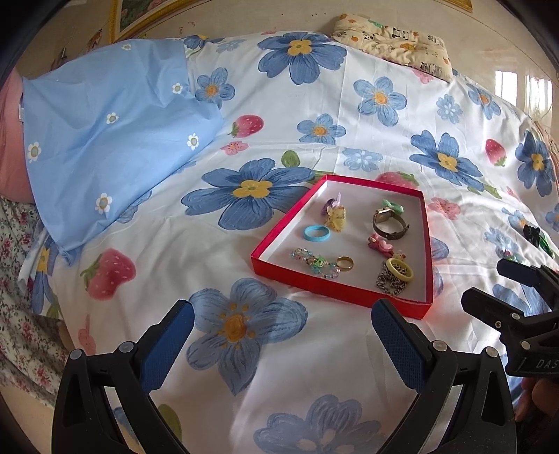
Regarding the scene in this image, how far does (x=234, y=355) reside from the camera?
0.595 feet

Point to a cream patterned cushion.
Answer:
(391,42)

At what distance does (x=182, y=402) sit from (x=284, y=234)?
0.26 meters

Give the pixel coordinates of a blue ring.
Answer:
[316,233]

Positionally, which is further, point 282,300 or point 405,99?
point 405,99

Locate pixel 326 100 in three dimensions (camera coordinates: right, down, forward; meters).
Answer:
(0.132, -0.426, 0.551)

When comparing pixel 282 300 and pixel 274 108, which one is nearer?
pixel 282 300

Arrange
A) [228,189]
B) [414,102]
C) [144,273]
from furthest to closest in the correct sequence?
1. [414,102]
2. [228,189]
3. [144,273]

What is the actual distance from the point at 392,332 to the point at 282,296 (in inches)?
5.49

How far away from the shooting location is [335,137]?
0.57 m

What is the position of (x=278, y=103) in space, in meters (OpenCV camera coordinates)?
(-0.013, -0.432, 0.589)

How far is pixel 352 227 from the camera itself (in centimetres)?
33.0

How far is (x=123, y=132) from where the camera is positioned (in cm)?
41.6

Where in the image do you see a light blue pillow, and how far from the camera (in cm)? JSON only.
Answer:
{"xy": [111, 132], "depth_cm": 40.5}

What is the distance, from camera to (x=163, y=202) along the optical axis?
40.6 cm

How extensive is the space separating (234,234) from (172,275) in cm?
11.1

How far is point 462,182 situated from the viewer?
0.45 meters

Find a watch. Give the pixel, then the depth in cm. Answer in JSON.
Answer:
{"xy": [388, 223], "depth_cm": 33.0}

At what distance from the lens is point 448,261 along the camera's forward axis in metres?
0.24

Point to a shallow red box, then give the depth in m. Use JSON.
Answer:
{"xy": [335, 287], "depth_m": 0.213}

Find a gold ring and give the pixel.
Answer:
(344, 263)

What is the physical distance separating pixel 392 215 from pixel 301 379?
295 mm

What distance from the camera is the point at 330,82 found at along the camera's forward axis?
0.51m
